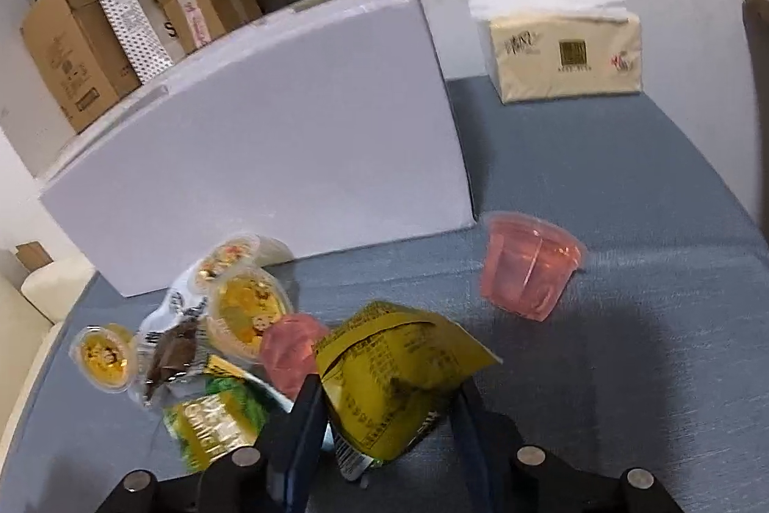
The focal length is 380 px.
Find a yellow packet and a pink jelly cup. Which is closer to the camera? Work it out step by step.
Yellow packet: pixel (393, 363), depth: about 10.7 cm
Pink jelly cup: pixel (532, 256), depth: about 13.1 cm
Depths: 10.7 < 13.1
Closer to the camera: yellow packet
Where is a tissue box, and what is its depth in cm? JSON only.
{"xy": [552, 38], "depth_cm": 22.1}
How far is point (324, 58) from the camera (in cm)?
12.6
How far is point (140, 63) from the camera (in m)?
0.613
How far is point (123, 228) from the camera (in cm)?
20.0
